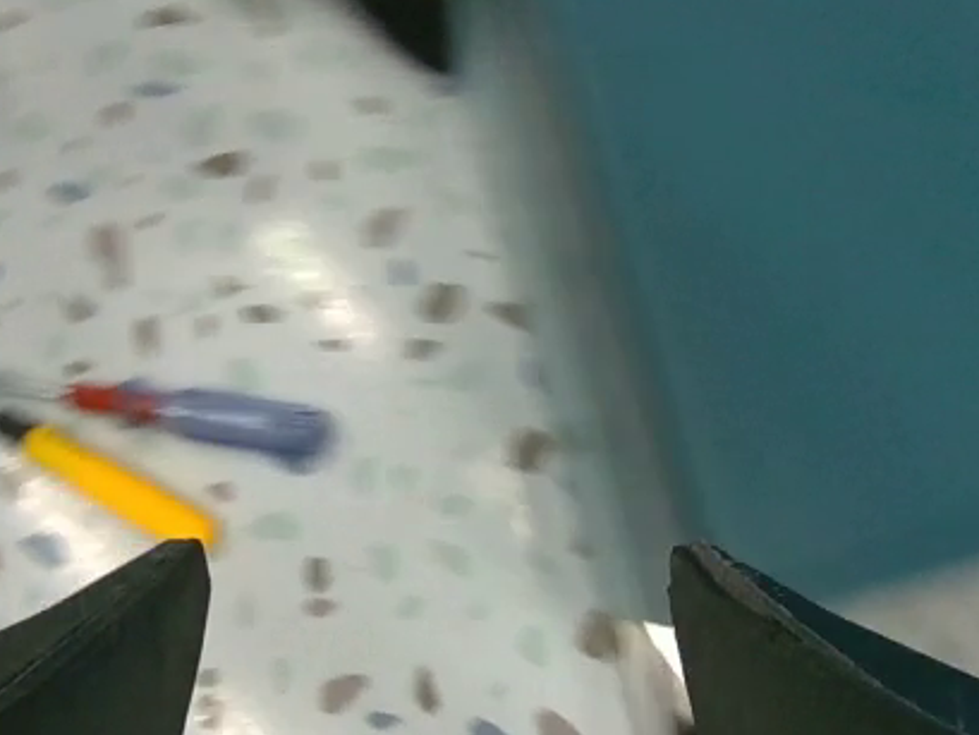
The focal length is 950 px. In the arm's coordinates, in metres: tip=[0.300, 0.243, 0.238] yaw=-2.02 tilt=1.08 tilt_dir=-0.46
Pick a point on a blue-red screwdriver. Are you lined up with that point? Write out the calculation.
Blue-red screwdriver: at (207, 417)
Going straight down, the gripper lands at: (435, 603)
Gap right in the image ≈ -0.088 m
Gap up in the image ≈ 0.071 m
Image right, in the arm's axes = (cos(yaw), sin(yaw)) = (cos(-2.02), sin(-2.02)) = (-0.434, -0.901)
Image up, in the arm's axes = (-sin(yaw), cos(yaw)) = (0.901, -0.434)
Move = gap right × image right + gap up × image up = -0.088 × (-0.434, -0.901) + 0.071 × (0.901, -0.434) = (0.102, 0.048) m
New position = tip + move = (0.300, 0.243) + (0.102, 0.048) = (0.402, 0.291) m
Distance to move = √(0.102² + 0.048²) = 0.113 m
Lined up (within 0.02 m)? 0.113 ≥ 0.02, so no
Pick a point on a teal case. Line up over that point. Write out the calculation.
Teal case: at (855, 166)
Going straight down, the gripper lands at: (435, 603)
Gap right in the image ≈ 0.104 m
Gap up in the image ≈ 0.100 m
Image right, in the arm's axes = (cos(yaw), sin(yaw)) = (cos(-2.02), sin(-2.02)) = (-0.434, -0.901)
Image up, in the arm's axes = (-sin(yaw), cos(yaw)) = (0.901, -0.434)
Move = gap right × image right + gap up × image up = 0.104 × (-0.434, -0.901) + 0.100 × (0.901, -0.434) = (0.045, -0.137) m
New position = tip + move = (0.300, 0.243) + (0.045, -0.137) = (0.345, 0.106) m
Distance to move = √(0.045² + (-0.137)²) = 0.144 m
Lined up to begin with (within 0.02 m)? 0.144 ≥ 0.02, so no
